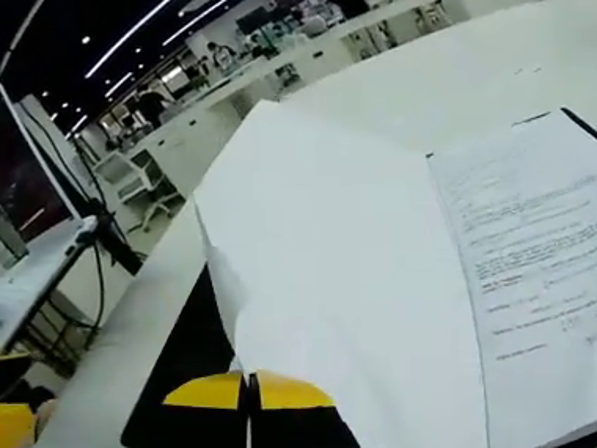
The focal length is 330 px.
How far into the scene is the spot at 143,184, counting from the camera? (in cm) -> Along the camera's viewing axis, the spot at 143,184 is 284.7 cm out.
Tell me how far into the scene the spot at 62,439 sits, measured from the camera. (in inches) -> The spot at 62,439 sits 9.9 in from the camera.
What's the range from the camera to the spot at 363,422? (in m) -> The spot at 363,422 sits 0.162 m from the camera.
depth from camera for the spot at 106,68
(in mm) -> The depth of the spot at 106,68 is 4730 mm.
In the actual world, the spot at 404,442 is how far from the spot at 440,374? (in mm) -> The real-world distance between the spot at 404,442 and the spot at 440,374 is approximately 42 mm.
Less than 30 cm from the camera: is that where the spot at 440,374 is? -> Yes
